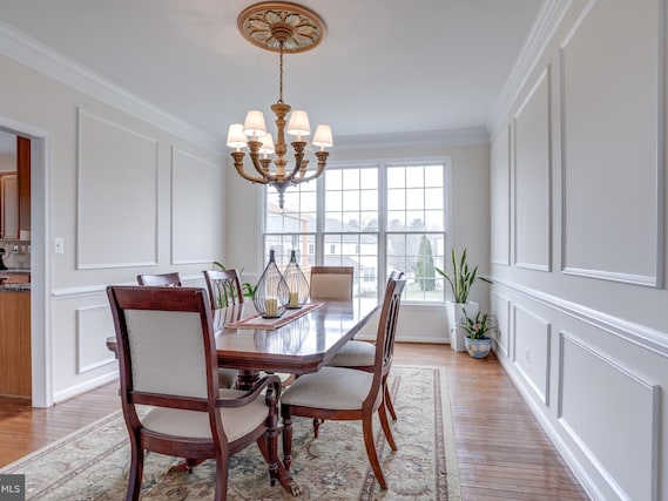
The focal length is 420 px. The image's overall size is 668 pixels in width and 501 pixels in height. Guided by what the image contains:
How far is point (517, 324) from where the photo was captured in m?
3.70

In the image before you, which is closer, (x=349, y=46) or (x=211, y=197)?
(x=349, y=46)

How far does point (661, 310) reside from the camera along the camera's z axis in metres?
1.49

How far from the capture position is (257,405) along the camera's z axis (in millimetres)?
1844

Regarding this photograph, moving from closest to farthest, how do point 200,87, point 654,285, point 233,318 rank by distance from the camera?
point 654,285 → point 233,318 → point 200,87

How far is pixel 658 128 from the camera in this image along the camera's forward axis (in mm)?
1512

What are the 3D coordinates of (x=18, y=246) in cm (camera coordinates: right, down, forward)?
(-454, -5, 593)

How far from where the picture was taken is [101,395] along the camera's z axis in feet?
11.0

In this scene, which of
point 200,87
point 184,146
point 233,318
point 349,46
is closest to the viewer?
point 233,318

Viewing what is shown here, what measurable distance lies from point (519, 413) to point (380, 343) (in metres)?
1.62

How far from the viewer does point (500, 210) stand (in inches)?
178

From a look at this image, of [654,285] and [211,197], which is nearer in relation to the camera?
[654,285]

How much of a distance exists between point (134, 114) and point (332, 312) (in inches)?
112

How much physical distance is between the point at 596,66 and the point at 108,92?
144 inches

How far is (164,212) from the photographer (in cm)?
452

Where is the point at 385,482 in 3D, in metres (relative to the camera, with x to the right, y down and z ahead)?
(0.25, 1.14, 2.08)

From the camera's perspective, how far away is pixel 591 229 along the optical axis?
209 centimetres

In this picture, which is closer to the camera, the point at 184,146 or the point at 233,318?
the point at 233,318

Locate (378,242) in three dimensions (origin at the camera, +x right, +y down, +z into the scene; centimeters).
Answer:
(58, -11, 556)

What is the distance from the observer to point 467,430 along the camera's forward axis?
276 centimetres

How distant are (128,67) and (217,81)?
2.31 feet

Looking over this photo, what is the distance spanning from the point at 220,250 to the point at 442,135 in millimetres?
3278

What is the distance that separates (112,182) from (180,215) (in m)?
1.11
